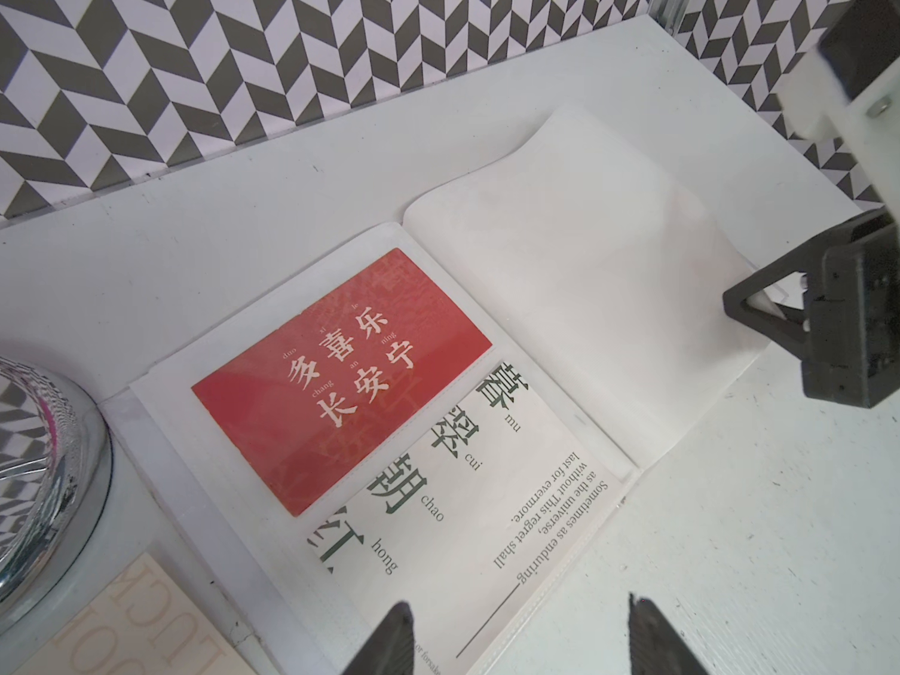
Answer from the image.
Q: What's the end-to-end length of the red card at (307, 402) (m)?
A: 0.158 m
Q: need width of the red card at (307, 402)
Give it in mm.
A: 100 mm
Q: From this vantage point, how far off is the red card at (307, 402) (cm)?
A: 24.8 cm
